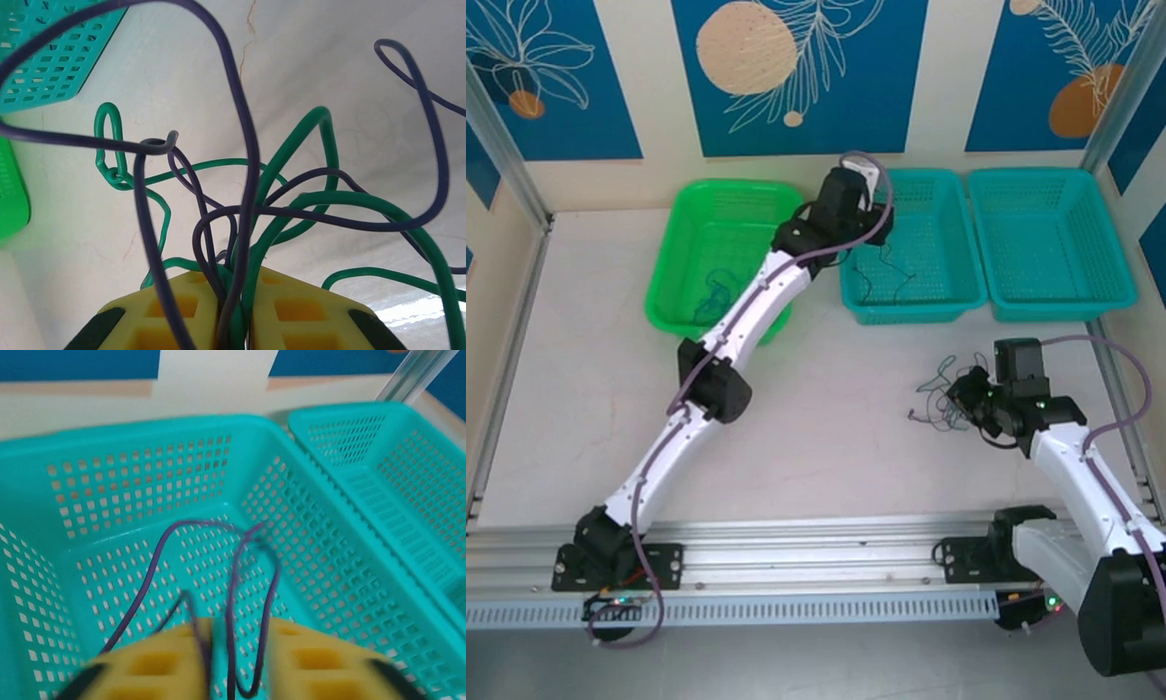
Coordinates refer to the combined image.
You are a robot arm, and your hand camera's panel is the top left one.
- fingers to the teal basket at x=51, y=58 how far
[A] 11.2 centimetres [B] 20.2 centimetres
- B
